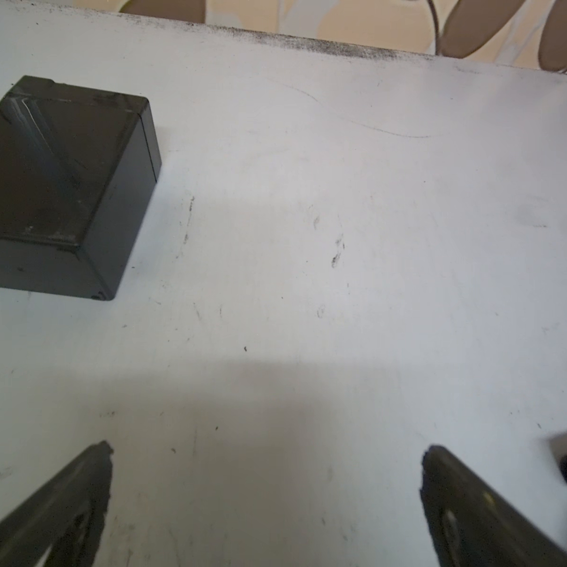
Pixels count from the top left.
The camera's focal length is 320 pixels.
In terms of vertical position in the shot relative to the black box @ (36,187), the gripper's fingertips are further down.
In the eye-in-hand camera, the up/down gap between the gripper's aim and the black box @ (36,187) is 6.0 cm up.
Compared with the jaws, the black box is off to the left.
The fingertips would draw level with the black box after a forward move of 8.3 cm.
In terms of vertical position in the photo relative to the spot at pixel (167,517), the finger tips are further up.
